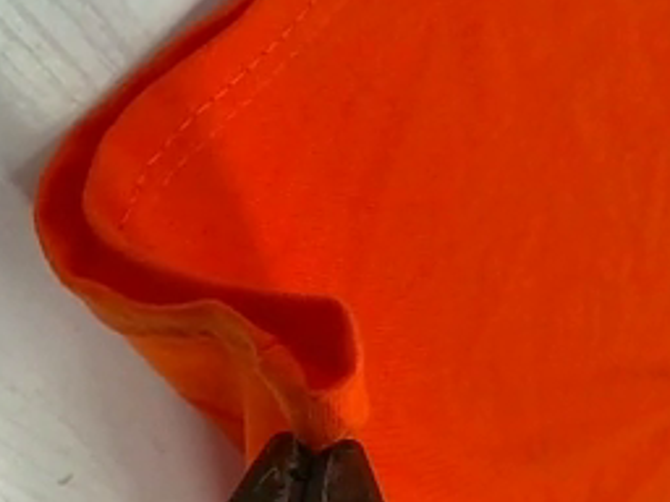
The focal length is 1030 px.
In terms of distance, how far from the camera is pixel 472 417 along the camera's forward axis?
27.8 centimetres

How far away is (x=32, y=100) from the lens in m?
0.160

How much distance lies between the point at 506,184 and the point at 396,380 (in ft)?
0.176

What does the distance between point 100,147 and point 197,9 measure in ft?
0.091

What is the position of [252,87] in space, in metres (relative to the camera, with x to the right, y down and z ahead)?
(-0.014, -0.028, 0.181)

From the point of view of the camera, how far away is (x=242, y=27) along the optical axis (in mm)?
171

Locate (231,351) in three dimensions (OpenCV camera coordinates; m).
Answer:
(-0.016, 0.016, 0.157)

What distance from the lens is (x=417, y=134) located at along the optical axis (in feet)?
0.703

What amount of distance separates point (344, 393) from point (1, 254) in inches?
2.52

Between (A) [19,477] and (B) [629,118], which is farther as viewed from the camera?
(B) [629,118]

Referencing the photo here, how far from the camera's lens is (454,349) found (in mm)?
258

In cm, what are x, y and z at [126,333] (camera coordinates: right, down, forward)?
(-3.4, 1.4, 17.1)

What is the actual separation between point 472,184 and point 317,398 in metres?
0.106

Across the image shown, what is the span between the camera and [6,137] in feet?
0.525

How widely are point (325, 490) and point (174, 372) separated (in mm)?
76

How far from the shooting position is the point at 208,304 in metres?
0.155

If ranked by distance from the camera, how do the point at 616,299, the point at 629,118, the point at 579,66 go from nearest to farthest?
the point at 579,66 → the point at 629,118 → the point at 616,299

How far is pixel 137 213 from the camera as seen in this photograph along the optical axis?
0.177 m

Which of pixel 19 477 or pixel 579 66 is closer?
pixel 19 477

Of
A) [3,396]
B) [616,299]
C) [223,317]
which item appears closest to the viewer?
[223,317]

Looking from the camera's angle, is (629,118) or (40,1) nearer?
(40,1)

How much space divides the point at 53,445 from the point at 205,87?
0.242ft

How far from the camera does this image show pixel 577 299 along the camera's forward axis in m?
0.284
